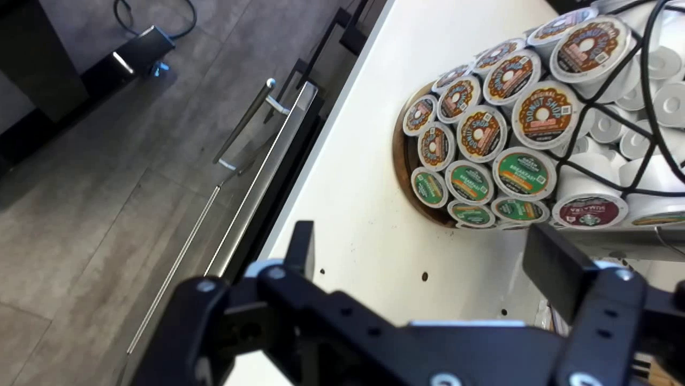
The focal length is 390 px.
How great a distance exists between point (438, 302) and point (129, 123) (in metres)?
1.029

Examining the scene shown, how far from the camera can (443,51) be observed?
20.66 inches

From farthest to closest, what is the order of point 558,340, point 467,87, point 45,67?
1. point 45,67
2. point 467,87
3. point 558,340

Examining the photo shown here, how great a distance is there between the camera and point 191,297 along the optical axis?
102mm

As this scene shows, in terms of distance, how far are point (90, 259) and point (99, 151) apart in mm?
296

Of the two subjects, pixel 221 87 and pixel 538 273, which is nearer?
pixel 538 273

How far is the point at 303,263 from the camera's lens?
0.125 metres

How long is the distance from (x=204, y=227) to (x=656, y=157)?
96.3cm

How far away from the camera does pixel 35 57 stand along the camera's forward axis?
63.5 cm

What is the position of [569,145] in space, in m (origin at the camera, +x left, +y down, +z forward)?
(-0.167, -0.037, 0.293)

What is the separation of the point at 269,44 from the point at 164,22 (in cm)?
32.2

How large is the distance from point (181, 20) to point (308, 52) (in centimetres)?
41.2

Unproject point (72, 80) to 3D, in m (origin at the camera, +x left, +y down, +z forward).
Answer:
(0.557, -0.232, 0.803)

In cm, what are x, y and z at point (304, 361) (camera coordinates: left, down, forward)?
(1.0, 4.1, 9.7)

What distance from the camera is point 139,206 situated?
1122mm

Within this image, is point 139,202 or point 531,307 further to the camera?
point 139,202

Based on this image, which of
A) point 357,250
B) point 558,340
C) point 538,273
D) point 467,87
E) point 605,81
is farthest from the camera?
point 357,250

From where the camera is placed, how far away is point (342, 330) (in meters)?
0.084

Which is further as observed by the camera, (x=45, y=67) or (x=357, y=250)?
(x=45, y=67)

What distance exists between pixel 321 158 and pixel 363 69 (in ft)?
0.410

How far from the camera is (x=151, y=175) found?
1141 millimetres

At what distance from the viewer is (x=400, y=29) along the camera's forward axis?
50.0 cm

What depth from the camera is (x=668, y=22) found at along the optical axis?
0.308 m
